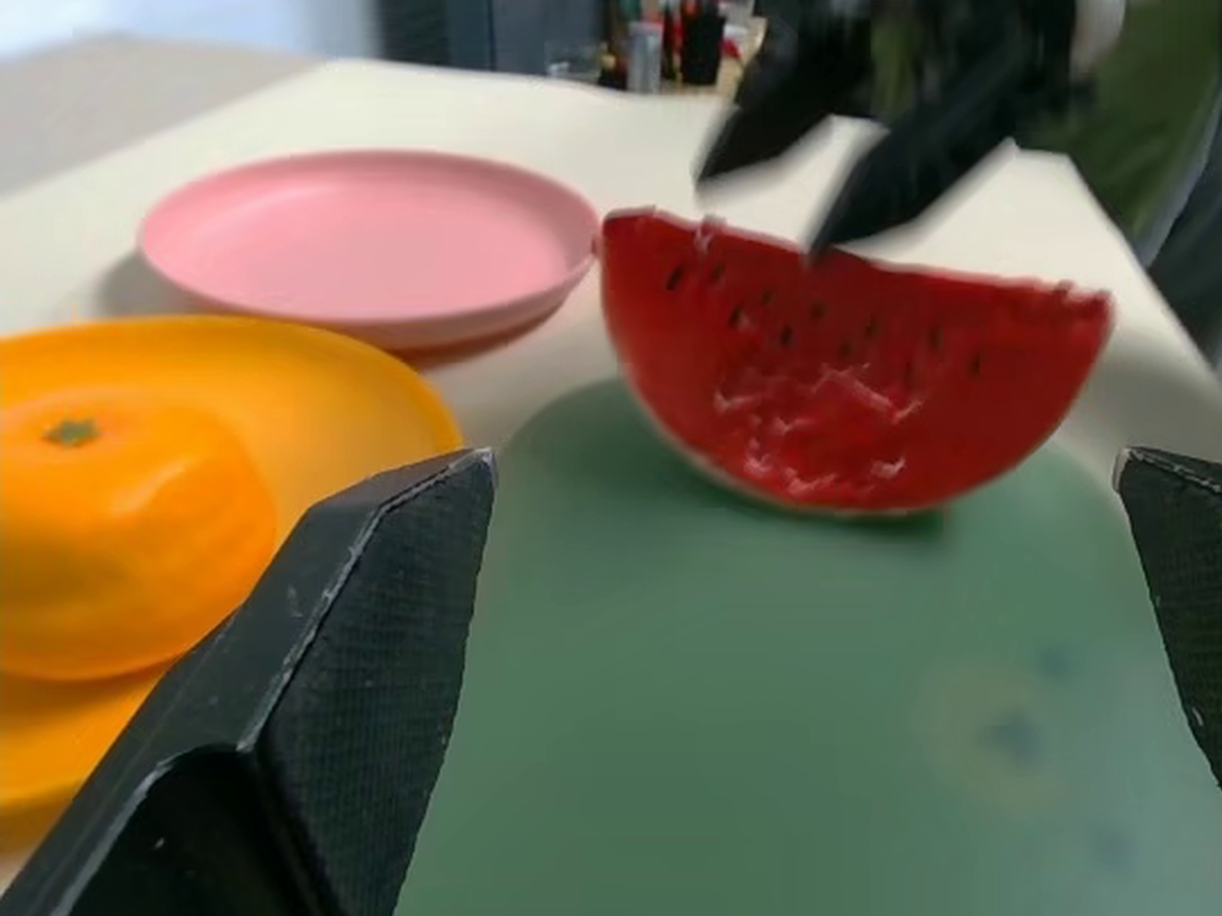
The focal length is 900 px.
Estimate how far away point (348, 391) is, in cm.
30.6
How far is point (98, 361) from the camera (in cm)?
29.8
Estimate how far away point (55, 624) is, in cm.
18.6
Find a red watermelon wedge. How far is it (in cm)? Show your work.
Pixel: (849, 386)
Opposite edges: (613, 338), (1059, 420)
Size in the image = √((1059 - 613)² + (420 - 338)²) = 453 px
Real size ≈ 13.6 cm
Distance from the camera = focal length × real size / size in the image = 900 × 13.6 / 453 = 27.0 cm
